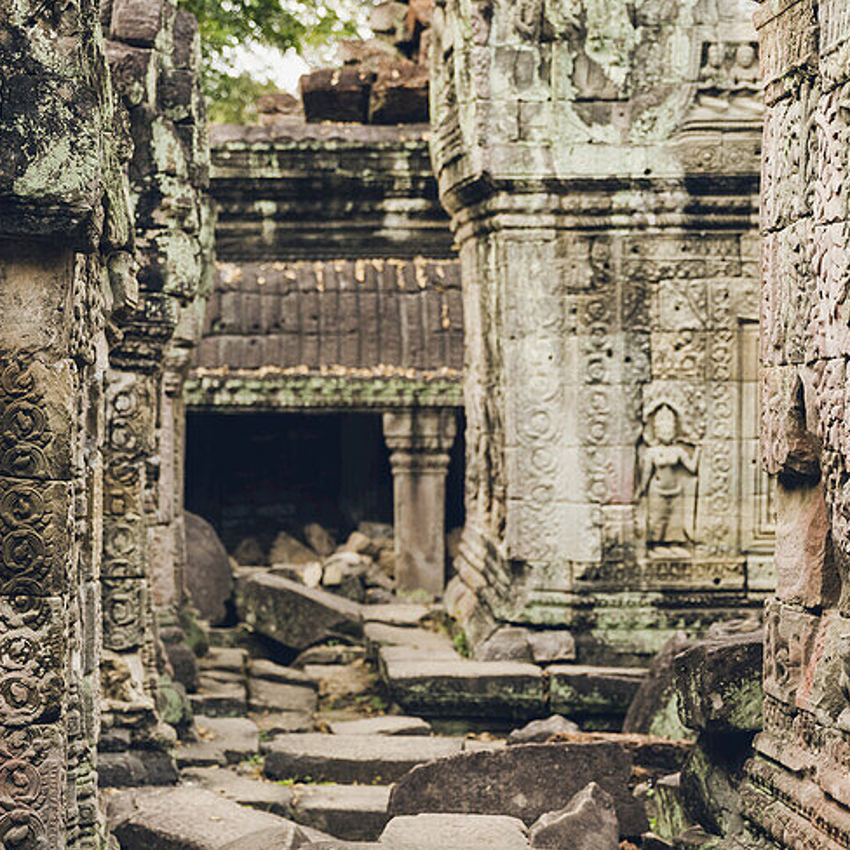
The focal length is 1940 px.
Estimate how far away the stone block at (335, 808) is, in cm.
756.2
